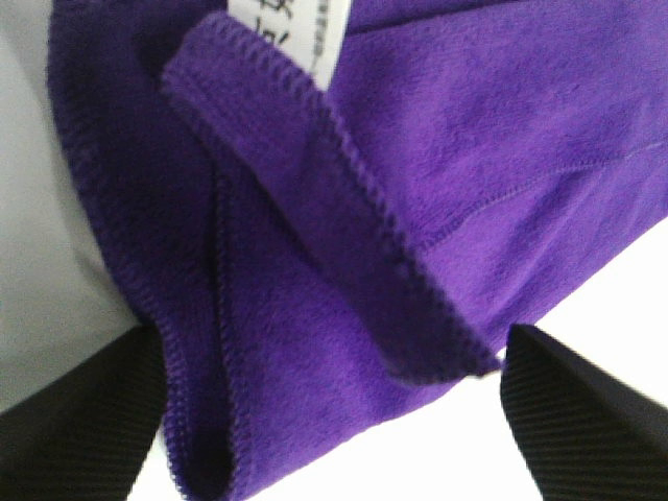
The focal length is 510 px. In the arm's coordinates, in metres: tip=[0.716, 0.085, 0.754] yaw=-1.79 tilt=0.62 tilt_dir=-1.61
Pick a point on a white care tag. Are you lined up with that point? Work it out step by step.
White care tag: pixel (287, 31)
Going straight down, the gripper lands at: (298, 339)
Offset right in the image ~ -0.002 m
Offset up in the image ~ 0.073 m
Image right, in the arm's axes = (cos(yaw), sin(yaw)) = (cos(-1.79), sin(-1.79)) = (-0.217, -0.976)
Image up, in the arm's axes = (-sin(yaw), cos(yaw)) = (0.976, -0.217)
Move = offset right * image right + offset up * image up = -0.002 * (-0.217, -0.976) + 0.073 * (0.976, -0.217) = (0.072, -0.014) m
Goal = tip + move = (0.716, 0.085) + (0.072, -0.014) = (0.788, 0.071) m
Distance to move = sqrt(0.072**2 + (-0.014)**2) = 0.073 m
Lined up (within 0.02 m)? 0.073 >= 0.02, so no
